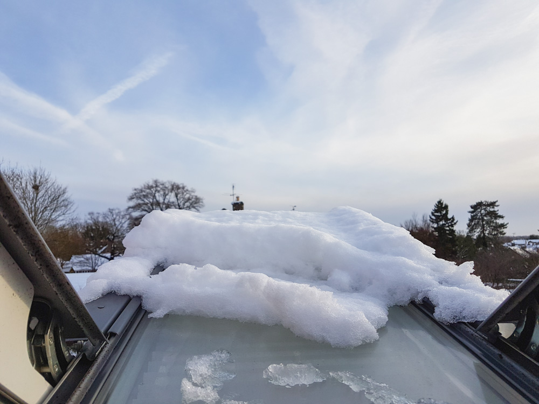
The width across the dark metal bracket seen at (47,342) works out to 1.7 inches.
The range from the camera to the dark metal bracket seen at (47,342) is 15.6 inches.
